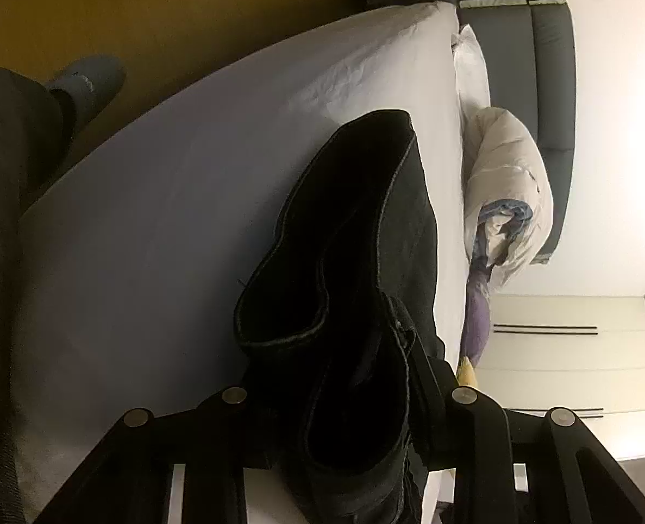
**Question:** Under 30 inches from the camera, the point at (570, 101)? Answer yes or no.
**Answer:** no

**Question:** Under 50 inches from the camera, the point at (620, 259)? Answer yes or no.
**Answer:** no

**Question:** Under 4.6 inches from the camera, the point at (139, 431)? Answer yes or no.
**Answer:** yes

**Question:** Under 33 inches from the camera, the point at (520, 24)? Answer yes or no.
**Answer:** no

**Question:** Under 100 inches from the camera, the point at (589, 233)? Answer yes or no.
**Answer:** yes

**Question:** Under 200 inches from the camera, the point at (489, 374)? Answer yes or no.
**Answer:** yes

